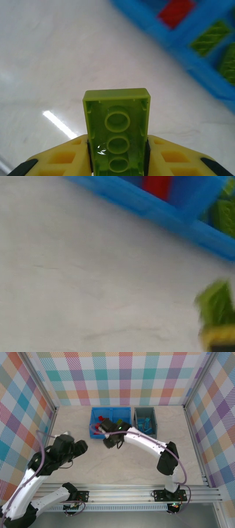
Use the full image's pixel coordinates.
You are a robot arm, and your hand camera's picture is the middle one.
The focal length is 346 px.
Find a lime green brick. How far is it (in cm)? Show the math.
Pixel: (216, 303)
Edge pixels: (199, 310), (233, 300)
Size in pixels = √((233 - 199)² + (310 - 300)²) = 35 px
True size ≈ 2.9 cm
Distance = focal length · true size / size in pixels = 346 · 2.9 / 35 = 28.7 cm
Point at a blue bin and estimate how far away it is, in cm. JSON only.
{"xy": [132, 200], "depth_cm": 40.7}
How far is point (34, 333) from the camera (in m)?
0.368
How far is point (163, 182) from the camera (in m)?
0.459
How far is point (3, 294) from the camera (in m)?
0.363
